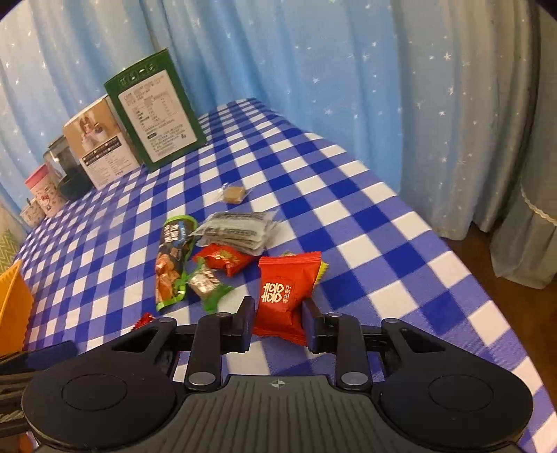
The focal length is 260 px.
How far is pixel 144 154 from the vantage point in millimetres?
427

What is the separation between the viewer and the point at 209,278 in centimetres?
21.1

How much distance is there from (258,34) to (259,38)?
0.013 meters

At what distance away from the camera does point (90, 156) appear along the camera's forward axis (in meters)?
0.455

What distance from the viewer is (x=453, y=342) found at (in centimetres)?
13.9

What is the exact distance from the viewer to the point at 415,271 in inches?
7.28

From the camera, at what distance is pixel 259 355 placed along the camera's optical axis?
0.575 feet

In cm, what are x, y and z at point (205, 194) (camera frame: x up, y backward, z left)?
(6.3, -33.8, 9.6)

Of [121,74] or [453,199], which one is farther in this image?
[453,199]

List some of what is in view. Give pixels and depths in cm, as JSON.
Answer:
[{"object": "blue starred curtain", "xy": [313, 52], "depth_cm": 59.5}, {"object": "desk", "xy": [348, 195], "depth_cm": 26.5}]

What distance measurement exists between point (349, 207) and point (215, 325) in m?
0.200

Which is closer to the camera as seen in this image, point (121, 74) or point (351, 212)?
point (351, 212)

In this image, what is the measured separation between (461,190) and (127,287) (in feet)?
3.650

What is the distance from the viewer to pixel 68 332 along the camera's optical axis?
0.234m

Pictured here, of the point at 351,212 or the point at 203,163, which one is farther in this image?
the point at 203,163

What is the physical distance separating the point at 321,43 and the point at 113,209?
2.207ft

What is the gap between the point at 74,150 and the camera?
1.419 feet

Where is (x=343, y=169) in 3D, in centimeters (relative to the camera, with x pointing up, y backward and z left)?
(8.5, -29.8, -7.9)
